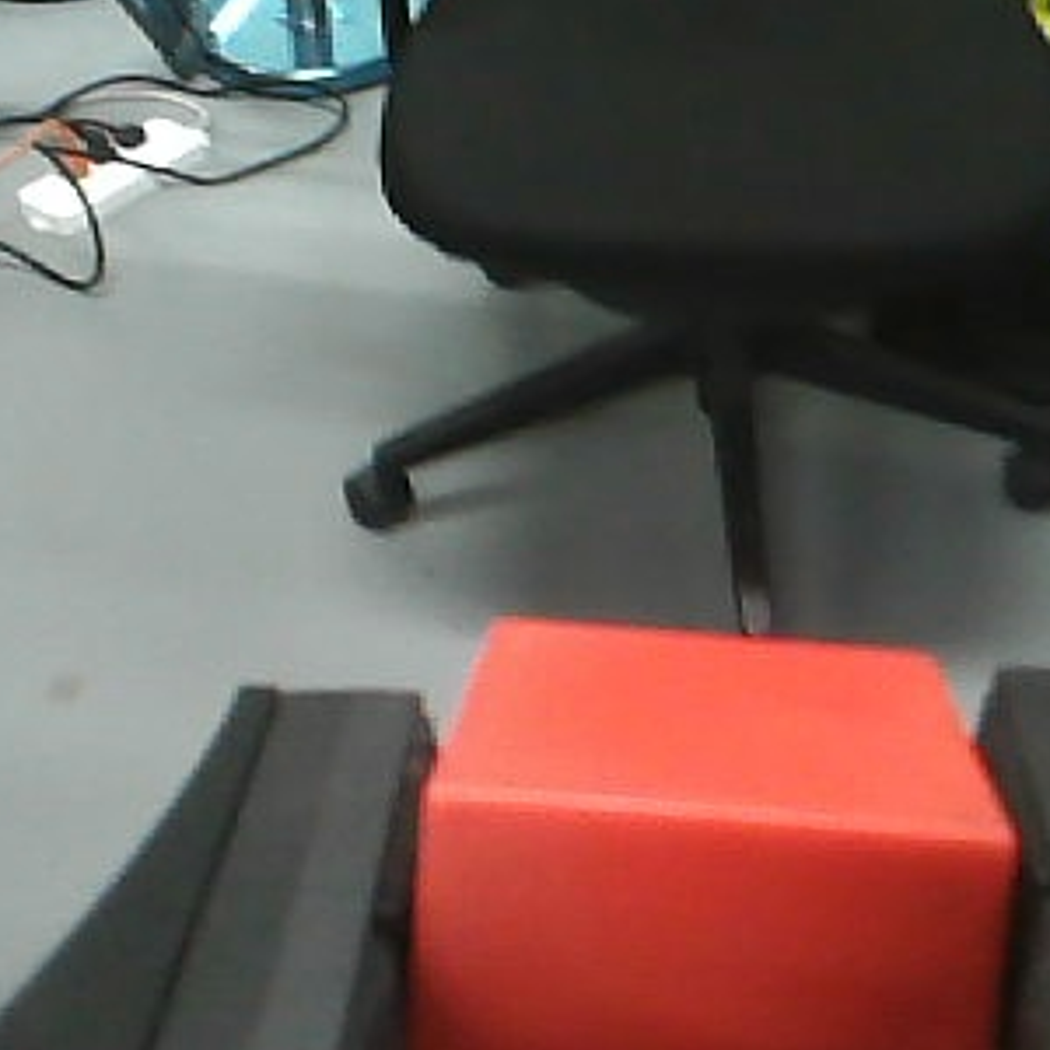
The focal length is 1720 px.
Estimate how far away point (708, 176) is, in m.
1.154
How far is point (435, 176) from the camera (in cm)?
114.5
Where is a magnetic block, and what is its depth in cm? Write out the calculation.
Position in the image: (712, 890)
Edges: (415, 921), (1006, 929)
Apparent size = √((1006 − 415)² + (929 − 921)²) = 591 px
Actual size ≈ 3.2 cm
Depth = focal length × actual size ÷ apparent size = 1720 × 3.2 ÷ 591 = 9.3 cm
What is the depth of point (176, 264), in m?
1.826
